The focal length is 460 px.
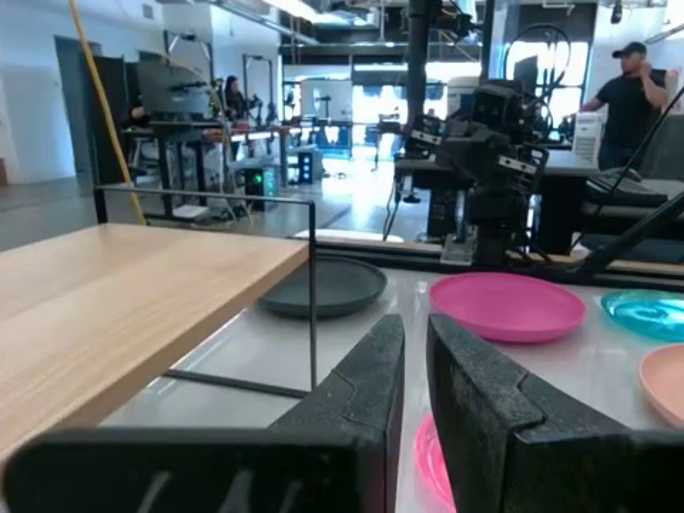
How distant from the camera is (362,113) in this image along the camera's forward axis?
490.7 cm

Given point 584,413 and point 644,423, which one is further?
point 644,423

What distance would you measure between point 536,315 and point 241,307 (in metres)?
0.454

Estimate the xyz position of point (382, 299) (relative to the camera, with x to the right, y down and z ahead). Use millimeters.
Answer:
(59, 63, 664)

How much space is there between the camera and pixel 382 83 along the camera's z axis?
4803 mm

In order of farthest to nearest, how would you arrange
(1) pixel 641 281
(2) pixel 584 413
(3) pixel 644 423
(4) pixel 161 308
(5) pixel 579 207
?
(5) pixel 579 207 > (1) pixel 641 281 > (3) pixel 644 423 > (4) pixel 161 308 > (2) pixel 584 413

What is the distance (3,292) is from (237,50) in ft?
18.292

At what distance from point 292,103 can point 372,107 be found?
0.880m

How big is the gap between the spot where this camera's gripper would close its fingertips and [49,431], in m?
0.134

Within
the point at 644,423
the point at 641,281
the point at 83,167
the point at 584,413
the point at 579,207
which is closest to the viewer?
the point at 584,413

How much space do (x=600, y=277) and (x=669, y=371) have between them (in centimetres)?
30.6

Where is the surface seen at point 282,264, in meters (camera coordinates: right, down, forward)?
(-0.042, 0.006, 0.338)

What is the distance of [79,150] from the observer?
220.41 inches

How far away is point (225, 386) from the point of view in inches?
18.07

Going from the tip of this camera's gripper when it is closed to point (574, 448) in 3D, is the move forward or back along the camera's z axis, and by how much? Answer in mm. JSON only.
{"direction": "back", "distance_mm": 67}

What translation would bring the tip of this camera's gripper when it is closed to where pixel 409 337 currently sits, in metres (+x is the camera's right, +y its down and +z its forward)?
(0.064, 0.077, 0.445)

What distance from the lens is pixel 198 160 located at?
4752mm

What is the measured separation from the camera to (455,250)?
82.8 centimetres

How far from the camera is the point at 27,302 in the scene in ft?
0.867

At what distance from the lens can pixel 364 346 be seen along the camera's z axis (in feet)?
0.281

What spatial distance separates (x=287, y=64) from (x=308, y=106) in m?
0.670

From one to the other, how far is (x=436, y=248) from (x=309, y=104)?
4474 mm

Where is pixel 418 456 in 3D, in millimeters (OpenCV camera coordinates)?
(60, 156, 354)

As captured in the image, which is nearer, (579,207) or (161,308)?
(161,308)

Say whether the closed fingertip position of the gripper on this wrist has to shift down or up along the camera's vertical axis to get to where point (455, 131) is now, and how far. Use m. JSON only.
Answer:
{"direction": "up", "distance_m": 0.186}

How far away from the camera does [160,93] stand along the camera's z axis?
4.403 m

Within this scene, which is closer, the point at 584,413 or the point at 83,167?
the point at 584,413
